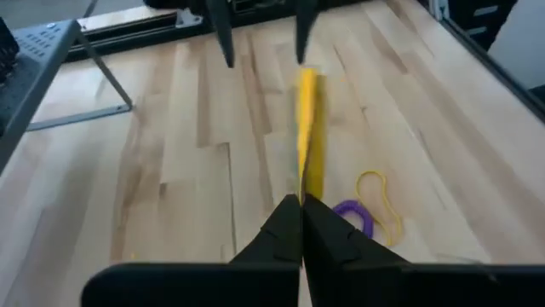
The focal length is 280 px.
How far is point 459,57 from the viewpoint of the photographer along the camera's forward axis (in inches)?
15.34

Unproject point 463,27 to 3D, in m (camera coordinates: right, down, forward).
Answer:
(0.402, -0.273, 0.580)

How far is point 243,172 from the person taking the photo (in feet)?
1.057

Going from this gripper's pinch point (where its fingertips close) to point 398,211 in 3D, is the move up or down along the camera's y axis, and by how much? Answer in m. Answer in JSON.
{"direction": "down", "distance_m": 0.035}

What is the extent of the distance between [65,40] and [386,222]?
385 mm

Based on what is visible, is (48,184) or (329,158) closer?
(329,158)

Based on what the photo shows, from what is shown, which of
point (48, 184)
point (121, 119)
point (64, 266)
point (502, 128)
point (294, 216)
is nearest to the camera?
point (294, 216)

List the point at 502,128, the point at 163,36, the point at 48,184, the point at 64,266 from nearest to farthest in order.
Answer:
1. the point at 64,266
2. the point at 502,128
3. the point at 48,184
4. the point at 163,36

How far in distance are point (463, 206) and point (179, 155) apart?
1.051 ft

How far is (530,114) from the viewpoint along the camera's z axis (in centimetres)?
31.7

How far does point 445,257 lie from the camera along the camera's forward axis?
24.1 centimetres

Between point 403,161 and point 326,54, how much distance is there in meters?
0.221

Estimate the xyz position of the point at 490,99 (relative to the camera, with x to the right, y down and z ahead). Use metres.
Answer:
(0.267, -0.071, 0.339)

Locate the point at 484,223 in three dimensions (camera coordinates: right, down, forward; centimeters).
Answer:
(19.5, 6.2, 25.4)

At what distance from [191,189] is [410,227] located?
0.770 ft

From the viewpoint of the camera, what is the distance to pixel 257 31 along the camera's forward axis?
500 mm

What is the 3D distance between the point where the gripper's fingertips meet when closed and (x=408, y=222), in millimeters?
199

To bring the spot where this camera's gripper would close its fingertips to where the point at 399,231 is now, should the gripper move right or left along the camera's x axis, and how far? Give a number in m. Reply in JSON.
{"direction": "right", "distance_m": 0.108}

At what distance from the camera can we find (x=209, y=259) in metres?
0.268

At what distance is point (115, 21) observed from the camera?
1.886ft

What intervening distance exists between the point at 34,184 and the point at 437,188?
48.3 centimetres

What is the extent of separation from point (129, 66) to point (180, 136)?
225 millimetres

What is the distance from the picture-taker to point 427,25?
44.5 centimetres

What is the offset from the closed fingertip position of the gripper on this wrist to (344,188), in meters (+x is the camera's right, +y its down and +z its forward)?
(0.064, 0.015, 0.185)

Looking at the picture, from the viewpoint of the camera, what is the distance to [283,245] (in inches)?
2.58

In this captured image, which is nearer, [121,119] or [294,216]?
[294,216]

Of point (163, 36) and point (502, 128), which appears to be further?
point (163, 36)
